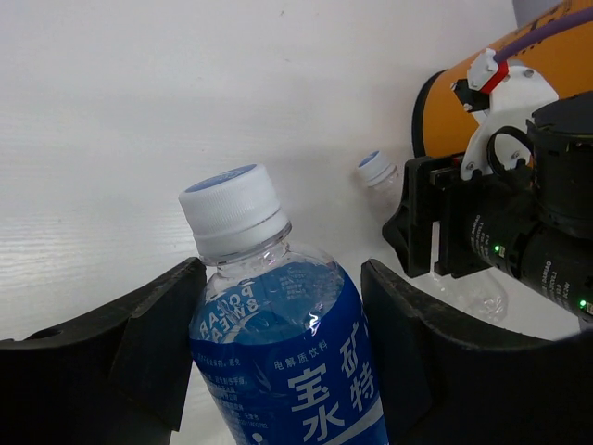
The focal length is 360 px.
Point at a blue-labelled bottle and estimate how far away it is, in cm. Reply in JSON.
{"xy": [287, 371], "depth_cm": 9.7}
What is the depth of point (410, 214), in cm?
27.8
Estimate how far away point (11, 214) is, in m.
0.227
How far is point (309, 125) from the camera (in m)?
0.351
